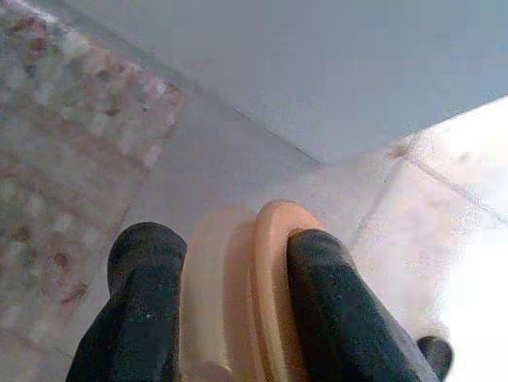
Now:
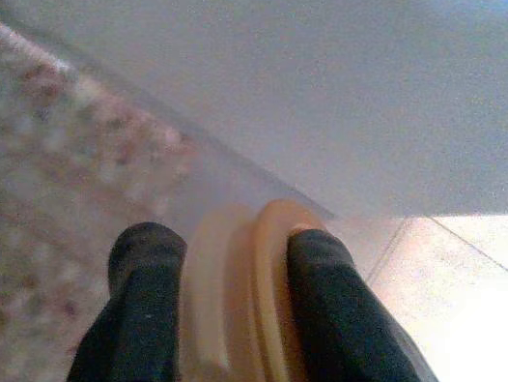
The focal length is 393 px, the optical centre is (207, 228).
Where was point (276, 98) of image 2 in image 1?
out of view
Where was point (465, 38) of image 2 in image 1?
out of view
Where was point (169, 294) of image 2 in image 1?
on the gripper
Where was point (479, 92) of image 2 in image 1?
out of view
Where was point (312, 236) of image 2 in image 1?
on the gripper
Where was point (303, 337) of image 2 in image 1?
on the gripper
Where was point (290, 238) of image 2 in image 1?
on the gripper
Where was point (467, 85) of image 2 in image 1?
out of view
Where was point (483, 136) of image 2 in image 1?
out of view
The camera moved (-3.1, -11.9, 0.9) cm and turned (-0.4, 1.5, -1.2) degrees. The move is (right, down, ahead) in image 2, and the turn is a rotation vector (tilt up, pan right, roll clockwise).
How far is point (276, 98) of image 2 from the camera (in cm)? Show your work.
Same point in image 1: out of view, so can't triangulate
Depth by eye ≈ 36.1 cm
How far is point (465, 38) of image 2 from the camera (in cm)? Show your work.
Same point in image 1: out of view, so can't triangulate
Depth by eye ≈ 17.8 cm
